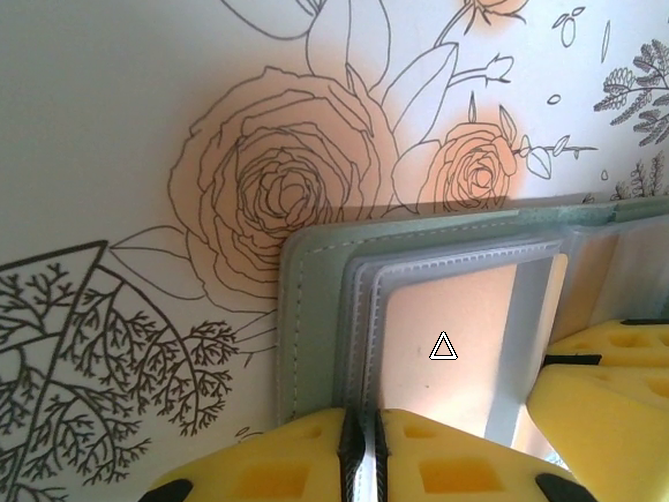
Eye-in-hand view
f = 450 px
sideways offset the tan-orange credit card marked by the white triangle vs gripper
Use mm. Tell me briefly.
Best guess: 17 millimetres to the right.
